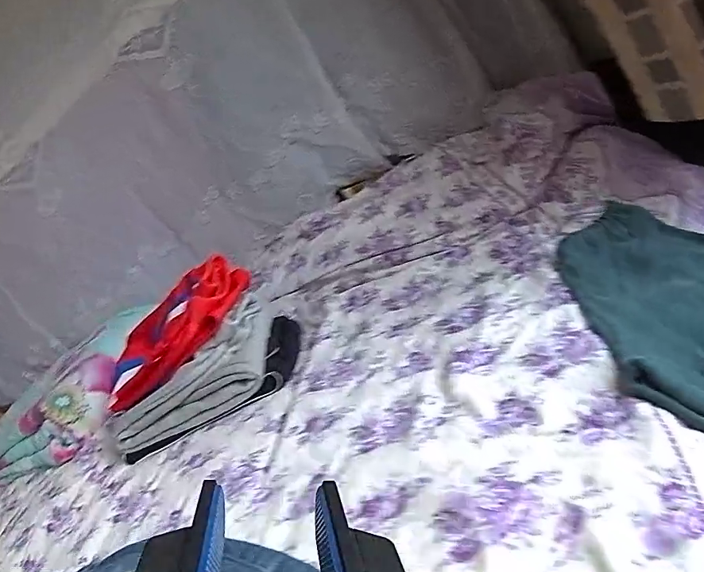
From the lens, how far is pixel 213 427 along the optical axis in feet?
1.84

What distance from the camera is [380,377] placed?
483 mm

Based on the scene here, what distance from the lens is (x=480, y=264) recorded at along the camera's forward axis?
0.60 m

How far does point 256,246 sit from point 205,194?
153mm

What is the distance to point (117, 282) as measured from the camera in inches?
41.52

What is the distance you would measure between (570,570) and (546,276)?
34.3 centimetres

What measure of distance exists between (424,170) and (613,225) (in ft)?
1.36

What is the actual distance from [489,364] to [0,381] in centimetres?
136.4

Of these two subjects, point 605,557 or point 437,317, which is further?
point 437,317

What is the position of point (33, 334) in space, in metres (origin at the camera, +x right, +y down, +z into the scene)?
(-0.842, 0.104, 1.100)

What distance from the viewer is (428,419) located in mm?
371

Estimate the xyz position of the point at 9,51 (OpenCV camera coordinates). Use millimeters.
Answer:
(-780, -627, 879)

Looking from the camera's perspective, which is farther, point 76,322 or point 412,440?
point 76,322

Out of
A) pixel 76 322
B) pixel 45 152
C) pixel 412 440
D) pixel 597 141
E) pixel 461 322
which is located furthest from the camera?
pixel 76 322

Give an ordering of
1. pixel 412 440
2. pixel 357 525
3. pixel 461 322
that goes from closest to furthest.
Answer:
pixel 357 525, pixel 412 440, pixel 461 322

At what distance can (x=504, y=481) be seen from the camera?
27.0 cm

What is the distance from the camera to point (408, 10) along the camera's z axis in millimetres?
796

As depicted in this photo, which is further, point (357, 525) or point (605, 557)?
point (357, 525)

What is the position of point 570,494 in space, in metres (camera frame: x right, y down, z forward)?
(0.125, 0.107, 0.233)

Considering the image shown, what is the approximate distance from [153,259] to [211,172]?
0.25 meters

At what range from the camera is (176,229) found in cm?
100.9

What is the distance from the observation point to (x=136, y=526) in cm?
42.5

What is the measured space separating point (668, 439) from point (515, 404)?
12.6cm
